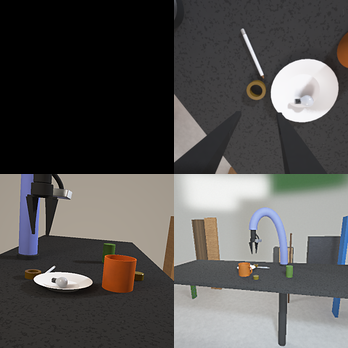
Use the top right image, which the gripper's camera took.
how far is the plate at (301,85) in front of gripper along the direction its pointing
Answer in a sentence. Answer: That'd be 4.9 inches.
Work out how much the end effector should move sideways and vertically to point at the plate at (301,85). Tell me briefly. Answer: Roughly 3.9 inches right and 0.3 inches up.
What depth does the camera see the pen at (252,52) at? Answer in a sentence. Answer: Its depth is about 8.7 inches.
